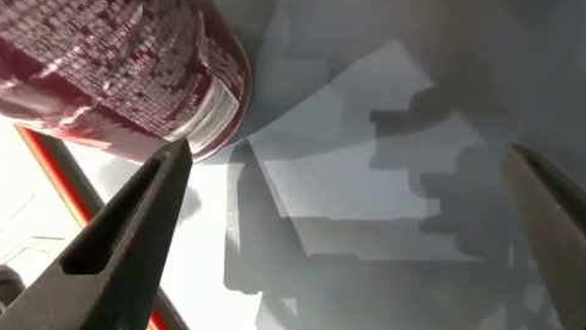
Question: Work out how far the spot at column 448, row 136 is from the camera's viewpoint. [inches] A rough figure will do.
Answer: 7

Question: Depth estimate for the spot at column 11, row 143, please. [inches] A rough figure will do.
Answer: 7

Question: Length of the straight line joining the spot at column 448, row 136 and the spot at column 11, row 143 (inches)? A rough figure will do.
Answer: 8

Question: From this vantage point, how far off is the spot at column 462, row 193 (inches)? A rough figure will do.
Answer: 7

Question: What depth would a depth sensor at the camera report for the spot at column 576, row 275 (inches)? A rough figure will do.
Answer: 3

